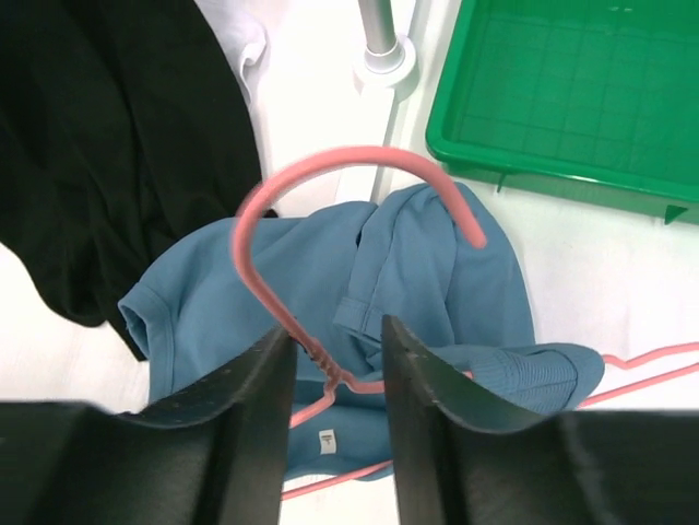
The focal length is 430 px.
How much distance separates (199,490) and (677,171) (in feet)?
1.336

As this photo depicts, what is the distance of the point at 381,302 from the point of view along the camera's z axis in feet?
0.980

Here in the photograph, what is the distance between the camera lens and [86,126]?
1.162 feet

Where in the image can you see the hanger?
(317, 356)

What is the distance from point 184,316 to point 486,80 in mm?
326

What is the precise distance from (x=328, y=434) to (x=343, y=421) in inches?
0.59

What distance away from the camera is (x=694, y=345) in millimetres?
303

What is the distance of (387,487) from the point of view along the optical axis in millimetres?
312

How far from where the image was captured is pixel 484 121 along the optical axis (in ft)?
1.209

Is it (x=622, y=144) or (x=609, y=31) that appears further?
(x=609, y=31)

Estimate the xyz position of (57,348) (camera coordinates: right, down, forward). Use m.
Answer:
(-0.260, 0.073, 0.377)

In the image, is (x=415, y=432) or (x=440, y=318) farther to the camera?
(x=440, y=318)

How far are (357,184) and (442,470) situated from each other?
308mm

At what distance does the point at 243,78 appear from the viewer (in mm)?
391

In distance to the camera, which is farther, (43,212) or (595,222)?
(43,212)

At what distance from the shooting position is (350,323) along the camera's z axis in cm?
29.4

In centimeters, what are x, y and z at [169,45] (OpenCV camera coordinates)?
(-15.4, -18.9, 36.2)

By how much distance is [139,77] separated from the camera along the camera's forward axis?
364 mm
